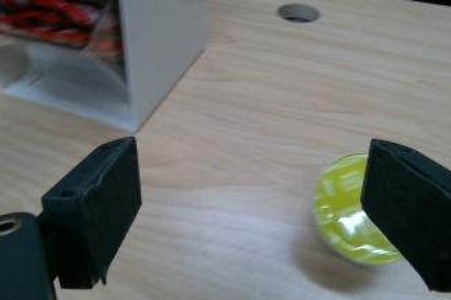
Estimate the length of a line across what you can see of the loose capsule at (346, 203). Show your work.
True size ≈ 4.9 cm
Edge pixels: (332, 163), (367, 264)
Apparent size = sqrt((367 - 332)^2 + (264 - 163)^2) = 107 px
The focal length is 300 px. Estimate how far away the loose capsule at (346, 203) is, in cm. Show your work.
Depth = focal length * true size / apparent size = 300 * 4.9 / 107 = 13.7 cm
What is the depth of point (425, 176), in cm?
7.2
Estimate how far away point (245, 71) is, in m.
0.28
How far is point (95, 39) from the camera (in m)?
0.17
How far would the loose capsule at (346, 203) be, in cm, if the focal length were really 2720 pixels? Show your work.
Depth = focal length * true size / apparent size = 2720 * 4.9 / 107 = 124.6 cm
